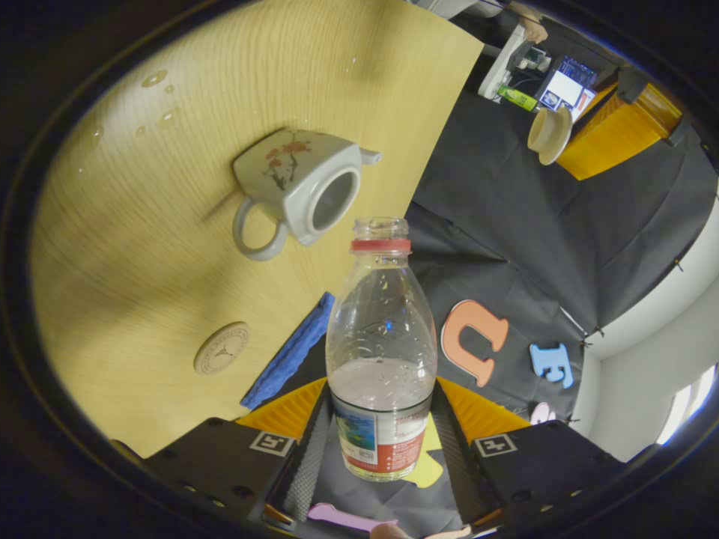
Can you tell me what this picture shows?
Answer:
A gripper holds an open plastic bottle with some liquid in it, near a wooden table with a white teapot and a round coaster, with colourful letters on a dark cloth in the background.
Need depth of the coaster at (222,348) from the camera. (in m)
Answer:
0.340 m
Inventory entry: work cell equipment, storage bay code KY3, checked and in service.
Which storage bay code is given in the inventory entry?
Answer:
Bay code KY3
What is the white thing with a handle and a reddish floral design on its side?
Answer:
It is a small teapot without its lid.
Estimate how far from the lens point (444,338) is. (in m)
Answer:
0.755 m
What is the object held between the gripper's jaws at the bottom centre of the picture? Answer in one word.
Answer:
Bottle
